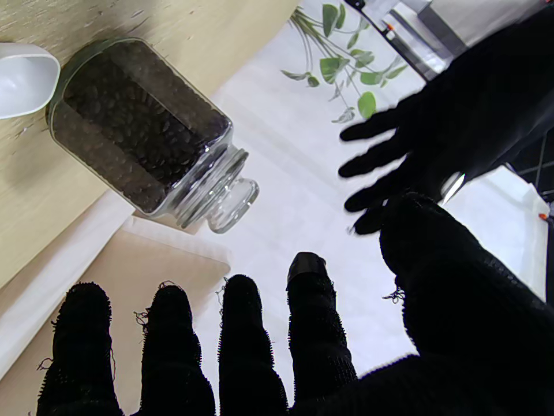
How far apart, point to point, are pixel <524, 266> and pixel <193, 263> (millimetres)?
It comes to 1050 millimetres.

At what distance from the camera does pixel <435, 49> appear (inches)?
Roughly 116.3 inches from the viewpoint.

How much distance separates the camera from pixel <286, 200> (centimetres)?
I'd say 72.9 centimetres.

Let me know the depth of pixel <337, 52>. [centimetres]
It's 101.8 centimetres away.

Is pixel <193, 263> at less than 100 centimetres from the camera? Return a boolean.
True

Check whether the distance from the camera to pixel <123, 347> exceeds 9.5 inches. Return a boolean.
True

